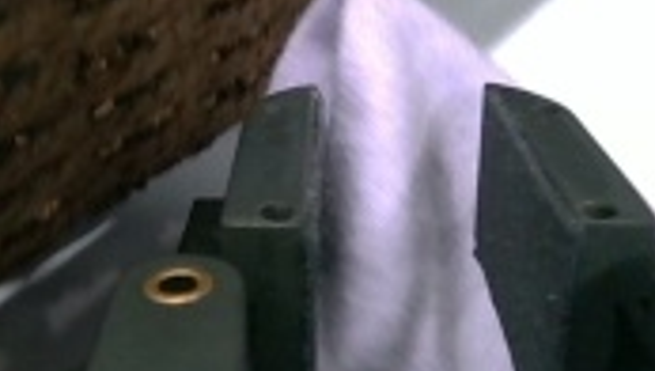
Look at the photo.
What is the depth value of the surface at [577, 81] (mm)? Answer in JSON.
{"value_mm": 195}
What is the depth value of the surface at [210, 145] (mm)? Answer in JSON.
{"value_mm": 174}
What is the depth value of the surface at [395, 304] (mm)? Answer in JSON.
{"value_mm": 103}
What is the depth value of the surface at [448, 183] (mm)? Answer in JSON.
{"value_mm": 128}
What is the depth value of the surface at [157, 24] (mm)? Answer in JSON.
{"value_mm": 136}
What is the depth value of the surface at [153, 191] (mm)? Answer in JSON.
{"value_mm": 167}
